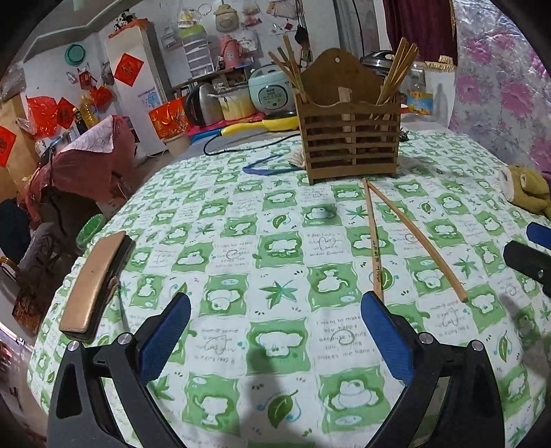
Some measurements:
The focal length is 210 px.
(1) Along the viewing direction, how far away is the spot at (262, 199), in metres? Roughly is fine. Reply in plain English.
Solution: From where the picture was taken, the spot at (262, 199) is about 0.29 metres away.
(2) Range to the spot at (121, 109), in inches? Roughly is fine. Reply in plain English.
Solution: The estimated depth of the spot at (121, 109) from the camera is 72 inches.
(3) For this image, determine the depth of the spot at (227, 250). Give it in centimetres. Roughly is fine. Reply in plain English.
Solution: From the lens, the spot at (227, 250) is about 22 centimetres away.
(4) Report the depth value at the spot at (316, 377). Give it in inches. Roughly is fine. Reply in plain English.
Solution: The spot at (316, 377) is at a depth of 4 inches.
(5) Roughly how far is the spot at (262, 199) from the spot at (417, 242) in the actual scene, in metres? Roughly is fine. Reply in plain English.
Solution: A string stretched from the spot at (262, 199) to the spot at (417, 242) would measure 0.20 metres.
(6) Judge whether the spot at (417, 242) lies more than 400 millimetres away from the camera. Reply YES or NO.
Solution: NO
